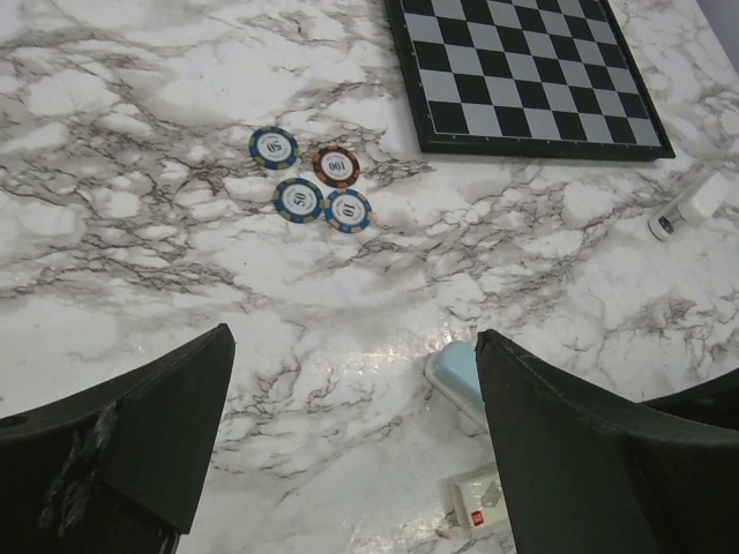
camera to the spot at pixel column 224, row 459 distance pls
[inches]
Roughly 11.1 in.
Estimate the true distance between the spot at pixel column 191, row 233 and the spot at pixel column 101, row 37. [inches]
Roughly 7.2 in.
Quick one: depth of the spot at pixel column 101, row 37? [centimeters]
Roughly 35.3 cm.
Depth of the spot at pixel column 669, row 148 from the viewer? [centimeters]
Roughly 50.1 cm.
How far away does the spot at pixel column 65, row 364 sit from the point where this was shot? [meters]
Roughly 0.272 m.
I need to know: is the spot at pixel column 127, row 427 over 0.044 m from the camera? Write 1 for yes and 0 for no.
1
